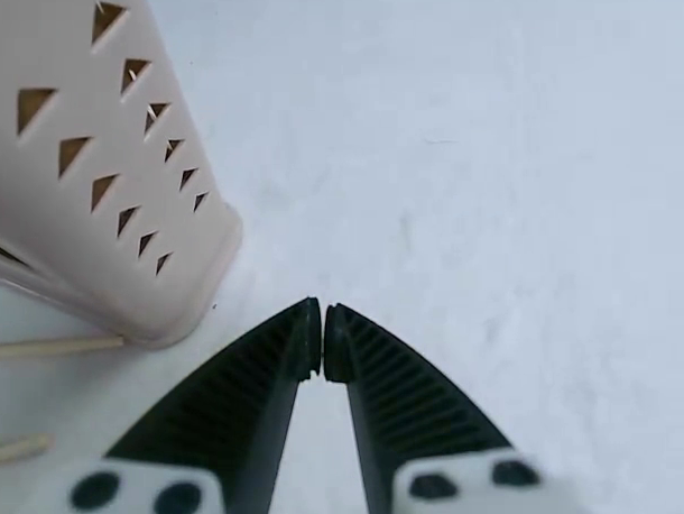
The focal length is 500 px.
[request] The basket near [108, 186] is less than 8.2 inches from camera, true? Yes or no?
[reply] Yes.
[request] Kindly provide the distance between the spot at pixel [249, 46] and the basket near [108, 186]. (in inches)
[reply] Around 7.5 inches.
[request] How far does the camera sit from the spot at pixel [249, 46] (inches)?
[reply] Around 11.5 inches.
